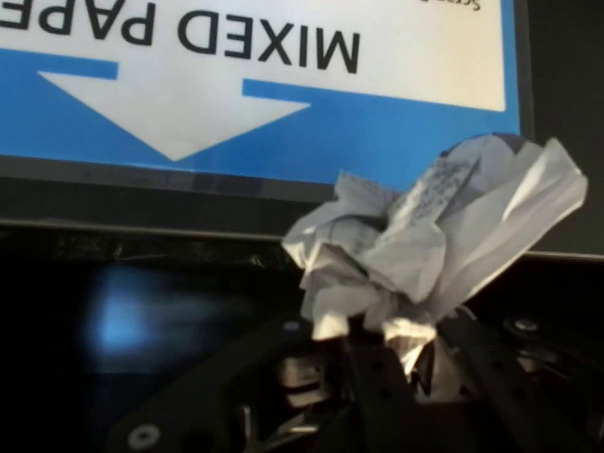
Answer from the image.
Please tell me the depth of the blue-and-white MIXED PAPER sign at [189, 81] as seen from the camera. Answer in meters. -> 0.173 meters
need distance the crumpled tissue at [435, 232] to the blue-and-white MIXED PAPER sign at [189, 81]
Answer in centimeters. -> 10.9 centimeters
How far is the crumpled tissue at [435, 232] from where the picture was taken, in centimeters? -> 12.0 centimeters
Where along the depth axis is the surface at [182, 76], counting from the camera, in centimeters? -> 17.3 centimeters
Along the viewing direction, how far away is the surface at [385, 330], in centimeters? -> 12.0 centimeters
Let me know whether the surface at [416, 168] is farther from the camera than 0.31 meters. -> no
